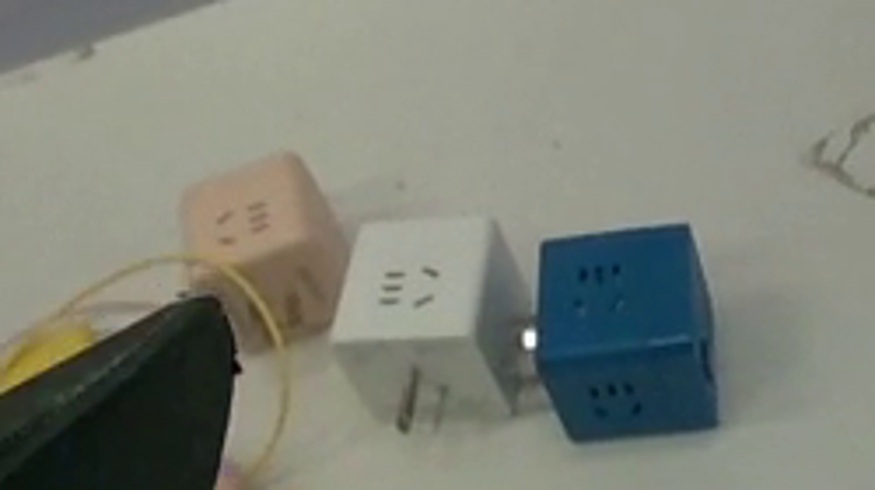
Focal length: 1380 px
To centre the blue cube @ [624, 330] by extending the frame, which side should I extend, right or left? Right.
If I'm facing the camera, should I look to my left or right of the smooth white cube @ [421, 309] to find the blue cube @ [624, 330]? Left.
